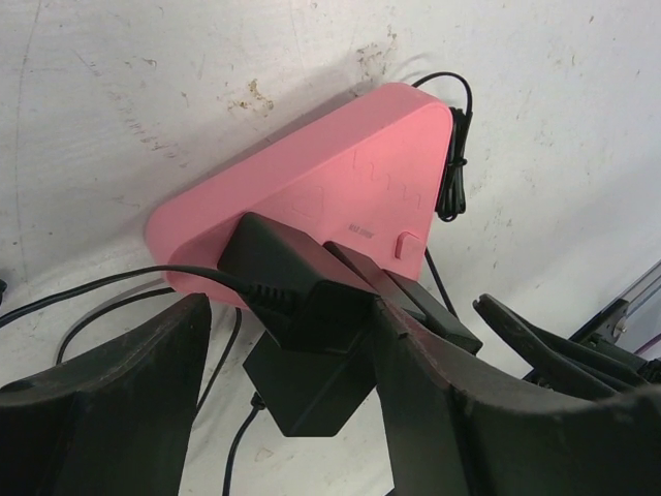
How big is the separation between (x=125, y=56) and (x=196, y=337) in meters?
0.102

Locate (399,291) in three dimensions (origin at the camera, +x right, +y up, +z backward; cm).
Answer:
(3.0, -1.9, -19.8)

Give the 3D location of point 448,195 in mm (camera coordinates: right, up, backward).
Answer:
(69, 31, -267)

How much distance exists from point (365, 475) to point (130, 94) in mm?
325

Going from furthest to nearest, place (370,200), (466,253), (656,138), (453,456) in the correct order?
(656,138)
(466,253)
(370,200)
(453,456)

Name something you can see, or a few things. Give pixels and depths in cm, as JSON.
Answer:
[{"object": "black plug", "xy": [282, 264], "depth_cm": 14.2}]

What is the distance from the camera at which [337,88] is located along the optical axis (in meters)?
0.212

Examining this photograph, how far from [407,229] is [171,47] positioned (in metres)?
0.127

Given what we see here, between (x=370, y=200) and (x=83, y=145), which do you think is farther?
(x=370, y=200)

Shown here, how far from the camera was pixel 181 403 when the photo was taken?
0.114 metres

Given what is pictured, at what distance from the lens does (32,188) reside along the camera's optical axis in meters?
0.149

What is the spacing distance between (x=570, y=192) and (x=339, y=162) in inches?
11.86

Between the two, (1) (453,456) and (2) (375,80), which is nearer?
(1) (453,456)

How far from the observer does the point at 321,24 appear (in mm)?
196

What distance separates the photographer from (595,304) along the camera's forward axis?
0.537 m

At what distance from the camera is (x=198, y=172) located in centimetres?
18.4

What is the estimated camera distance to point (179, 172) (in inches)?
7.07

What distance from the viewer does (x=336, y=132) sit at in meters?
0.180
